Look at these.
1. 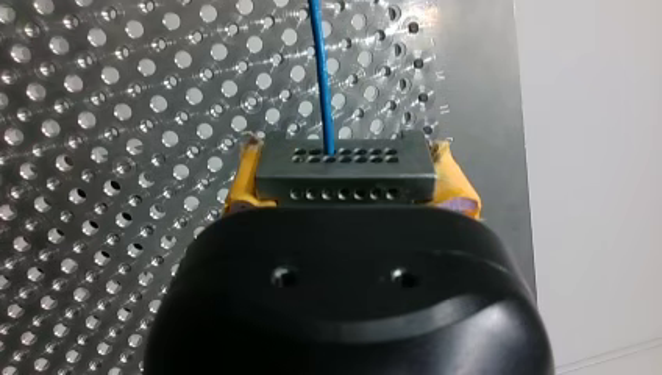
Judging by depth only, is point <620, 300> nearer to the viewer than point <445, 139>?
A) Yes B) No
B
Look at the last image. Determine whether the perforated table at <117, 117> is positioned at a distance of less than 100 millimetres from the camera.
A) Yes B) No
B
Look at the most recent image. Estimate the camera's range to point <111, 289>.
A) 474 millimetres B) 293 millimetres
B
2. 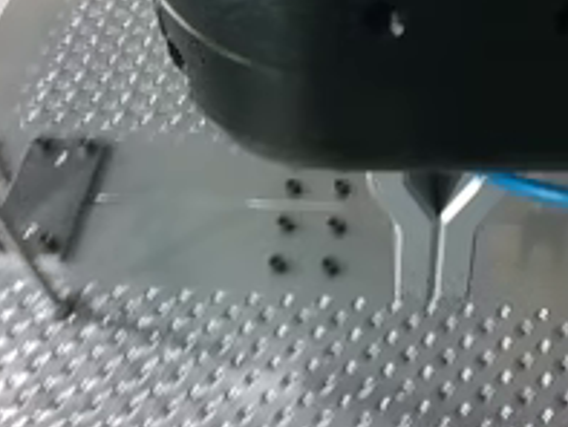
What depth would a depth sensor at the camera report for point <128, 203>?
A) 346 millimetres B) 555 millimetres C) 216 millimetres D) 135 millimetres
B
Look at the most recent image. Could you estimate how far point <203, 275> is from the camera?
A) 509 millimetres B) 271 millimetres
A
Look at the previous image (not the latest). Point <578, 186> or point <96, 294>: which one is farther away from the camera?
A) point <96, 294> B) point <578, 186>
B
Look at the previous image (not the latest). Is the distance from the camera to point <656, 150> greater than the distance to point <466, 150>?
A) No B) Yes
B
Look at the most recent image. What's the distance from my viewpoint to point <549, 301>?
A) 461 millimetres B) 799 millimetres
A
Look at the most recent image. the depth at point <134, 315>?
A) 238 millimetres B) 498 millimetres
B
